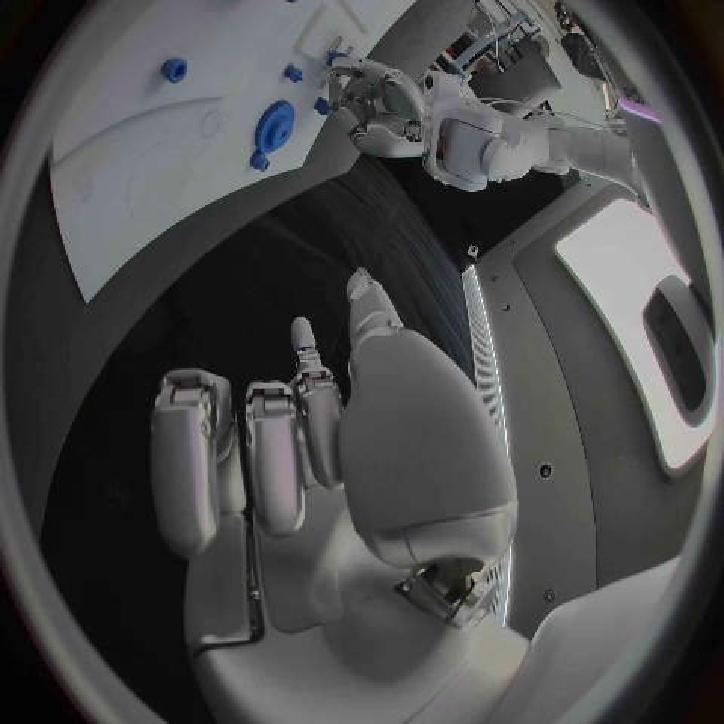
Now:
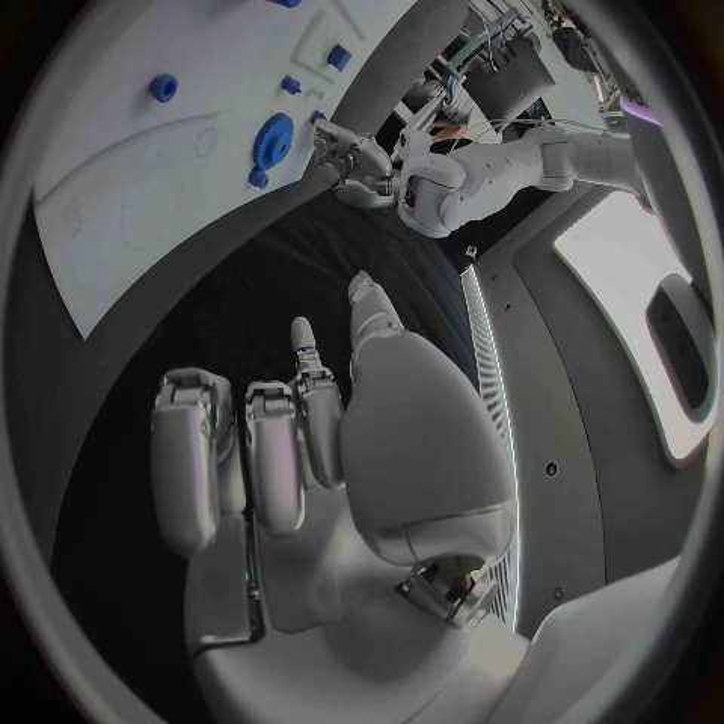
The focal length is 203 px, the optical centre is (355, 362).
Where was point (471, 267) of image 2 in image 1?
[472, 267]
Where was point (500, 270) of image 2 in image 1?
[500, 271]
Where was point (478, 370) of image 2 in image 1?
[476, 370]
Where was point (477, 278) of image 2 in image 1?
[477, 277]
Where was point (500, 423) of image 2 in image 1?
[497, 424]
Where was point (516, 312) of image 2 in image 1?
[515, 314]
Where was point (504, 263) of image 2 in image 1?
[505, 264]
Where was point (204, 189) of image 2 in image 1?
[207, 168]
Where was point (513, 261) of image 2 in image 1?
[514, 263]
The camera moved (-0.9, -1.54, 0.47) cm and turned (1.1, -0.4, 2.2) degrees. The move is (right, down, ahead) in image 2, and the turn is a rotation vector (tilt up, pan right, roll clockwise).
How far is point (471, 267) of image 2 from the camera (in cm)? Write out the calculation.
Match in image 1: (472, 267)
Lens distortion: too large to triangulate
Depth: about 260.7 cm
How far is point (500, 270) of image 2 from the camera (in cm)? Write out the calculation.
Match in image 1: (500, 271)
Lens distortion: too large to triangulate
Depth: about 212.0 cm
